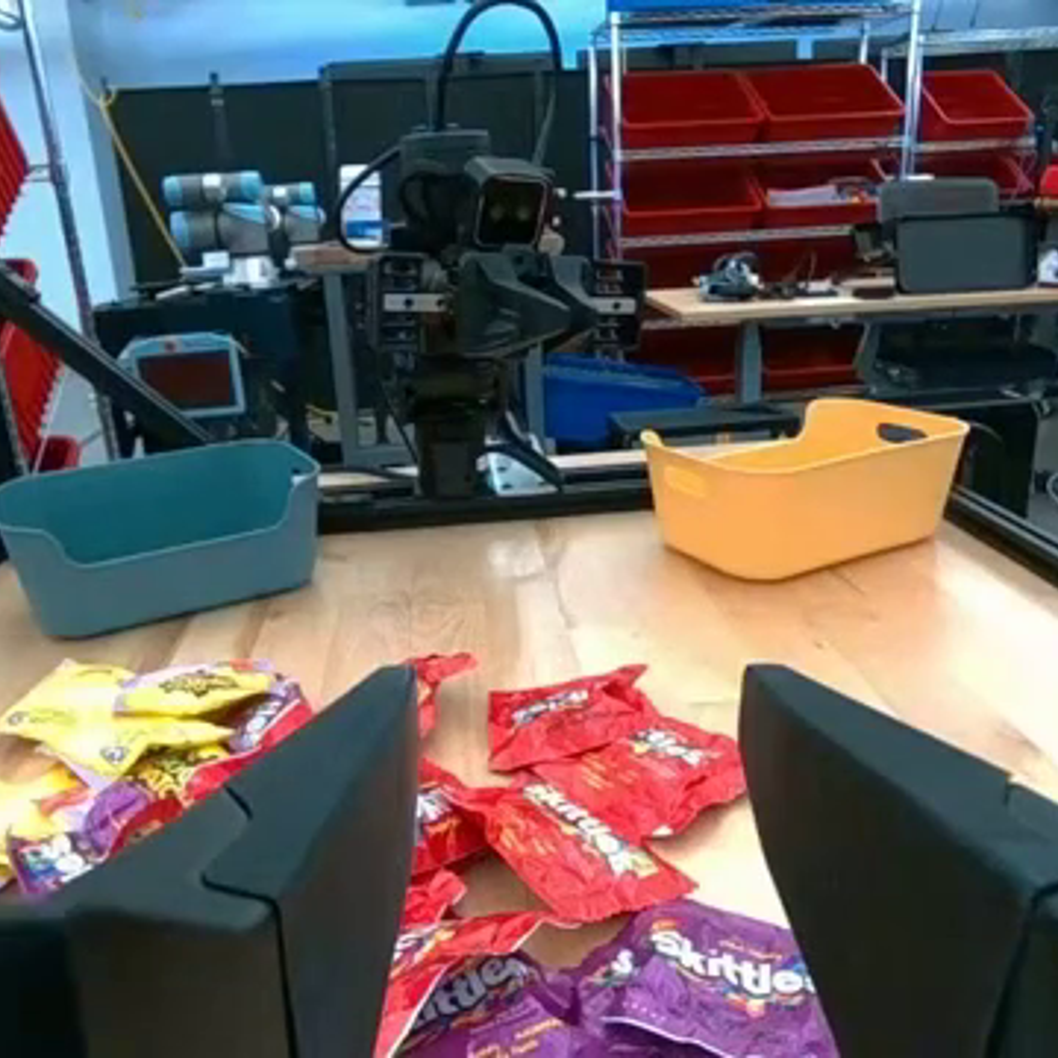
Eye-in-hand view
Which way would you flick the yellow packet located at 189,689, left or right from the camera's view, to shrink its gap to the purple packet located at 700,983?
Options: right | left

right

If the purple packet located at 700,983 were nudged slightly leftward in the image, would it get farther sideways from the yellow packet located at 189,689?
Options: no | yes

no

